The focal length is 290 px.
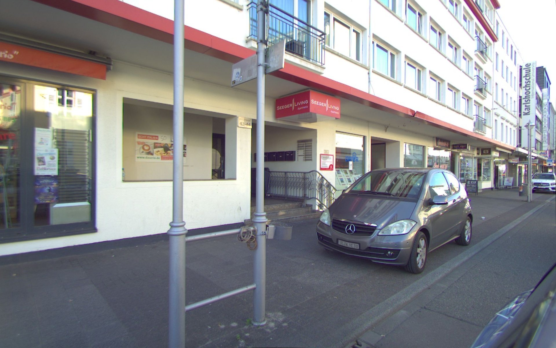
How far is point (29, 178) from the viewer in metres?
4.45

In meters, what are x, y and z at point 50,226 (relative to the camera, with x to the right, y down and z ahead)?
(-3.60, 0.86, 4.62)

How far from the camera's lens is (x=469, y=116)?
66.2 ft

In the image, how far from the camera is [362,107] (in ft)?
29.8

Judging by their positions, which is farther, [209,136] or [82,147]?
[209,136]

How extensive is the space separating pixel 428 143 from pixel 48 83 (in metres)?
15.8

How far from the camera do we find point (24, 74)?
171 inches

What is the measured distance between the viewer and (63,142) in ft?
15.9

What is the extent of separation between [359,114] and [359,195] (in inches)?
224

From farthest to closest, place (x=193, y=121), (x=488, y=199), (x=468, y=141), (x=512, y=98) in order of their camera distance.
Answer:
(x=512, y=98) → (x=468, y=141) → (x=488, y=199) → (x=193, y=121)

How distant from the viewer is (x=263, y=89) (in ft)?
9.06

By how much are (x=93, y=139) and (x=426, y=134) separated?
589 inches

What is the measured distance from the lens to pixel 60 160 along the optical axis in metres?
4.82

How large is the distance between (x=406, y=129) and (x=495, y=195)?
9.46m

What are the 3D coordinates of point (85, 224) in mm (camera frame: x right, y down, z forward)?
(-3266, 884, 4971)

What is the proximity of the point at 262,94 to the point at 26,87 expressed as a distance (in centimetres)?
405

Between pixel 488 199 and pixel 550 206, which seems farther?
pixel 488 199

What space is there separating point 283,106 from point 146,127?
3.60m

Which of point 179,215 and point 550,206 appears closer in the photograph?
point 179,215

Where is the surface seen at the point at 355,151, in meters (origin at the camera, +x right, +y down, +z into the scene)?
(3.03, -0.69, 10.70)

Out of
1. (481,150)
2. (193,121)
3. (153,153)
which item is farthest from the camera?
(481,150)

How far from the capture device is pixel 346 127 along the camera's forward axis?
10.1m

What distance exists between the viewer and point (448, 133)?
1545 centimetres
